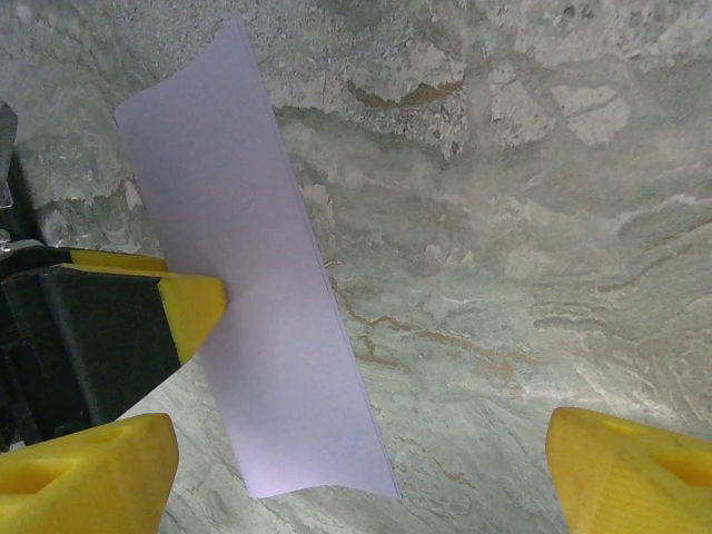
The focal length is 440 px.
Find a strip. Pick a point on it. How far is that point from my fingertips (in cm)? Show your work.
Where the fingertips would meet: at (362, 432), depth ≈ 9.3 cm
Strip: at (268, 335), depth ≈ 20.2 cm
Forward = object depth - fingertip depth = 20.2 - 9.3 = 10.9 cm
Right of the fingertips ≈ -4.2 cm
Down from the fingertips ≈ -0.4 cm
Total distance = √(forward² + right² + down²) = √(10.9² + (-4.2)² + (-0.4)²) = 11.7 cm
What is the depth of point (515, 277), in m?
0.12
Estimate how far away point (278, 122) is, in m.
0.16
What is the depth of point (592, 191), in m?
0.10
